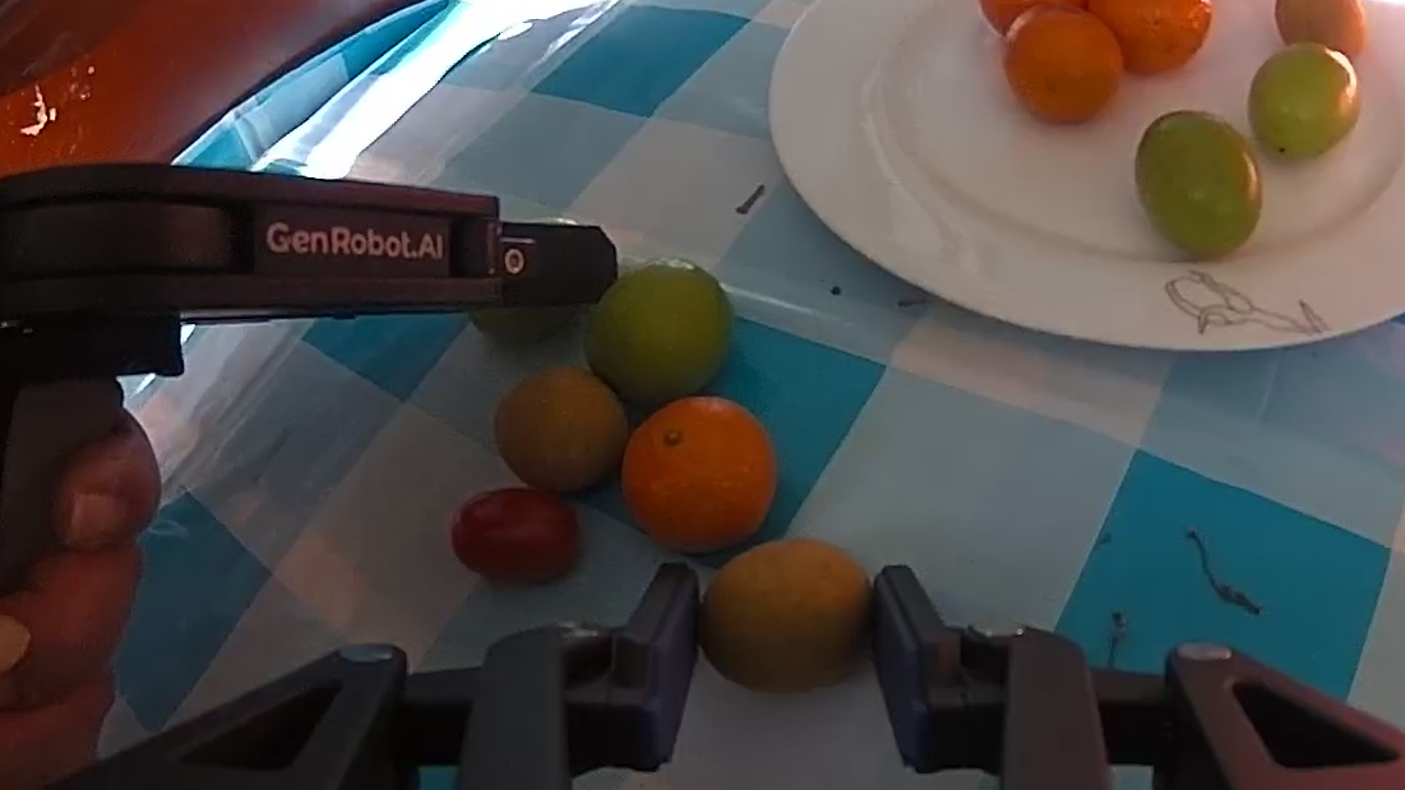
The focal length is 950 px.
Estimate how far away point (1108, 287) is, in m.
0.188
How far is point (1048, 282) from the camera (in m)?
0.192
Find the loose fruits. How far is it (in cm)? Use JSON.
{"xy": [654, 426], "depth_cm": 18.0}
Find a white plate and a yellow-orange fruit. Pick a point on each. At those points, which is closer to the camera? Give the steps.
White plate: at (883, 118), depth: about 24.5 cm
Yellow-orange fruit: at (785, 614), depth: about 13.1 cm
Depths: 13.1 < 24.5
Closer: yellow-orange fruit
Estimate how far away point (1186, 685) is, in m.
0.080
